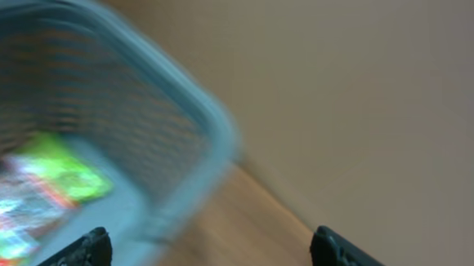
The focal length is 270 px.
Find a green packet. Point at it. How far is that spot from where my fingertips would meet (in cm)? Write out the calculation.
Where the fingertips would meet: pixel (210, 241), depth ≈ 9.5 cm
Green packet: pixel (44, 159), depth ≈ 42.6 cm
Forward = object depth - fingertip depth = 42.6 - 9.5 = 33.1 cm
Right of the fingertips ≈ -27.2 cm
Down from the fingertips ≈ -1.5 cm
Distance = √(forward² + right² + down²) = √(33.1² + (-27.2)² + (-1.5)²) = 42.9 cm
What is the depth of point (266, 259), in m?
0.561
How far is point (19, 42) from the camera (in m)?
0.314
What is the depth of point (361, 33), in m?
0.395
